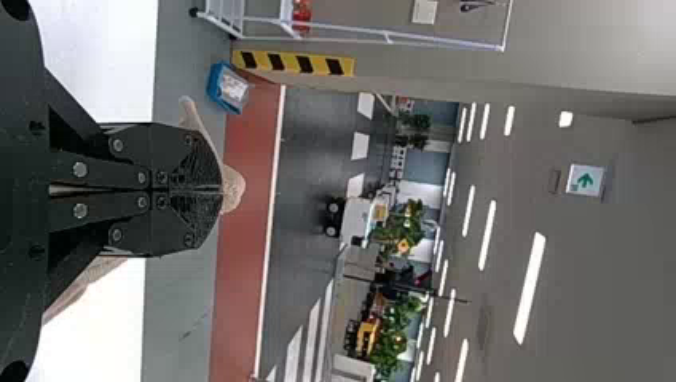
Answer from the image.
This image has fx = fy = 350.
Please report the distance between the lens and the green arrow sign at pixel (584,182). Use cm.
about 262.9 cm
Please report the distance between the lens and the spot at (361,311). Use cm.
about 1179.4 cm
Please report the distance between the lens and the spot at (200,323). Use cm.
about 230.7 cm
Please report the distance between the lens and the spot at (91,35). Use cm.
about 46.8 cm
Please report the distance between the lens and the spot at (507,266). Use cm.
about 474.7 cm
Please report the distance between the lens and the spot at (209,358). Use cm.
about 251.5 cm
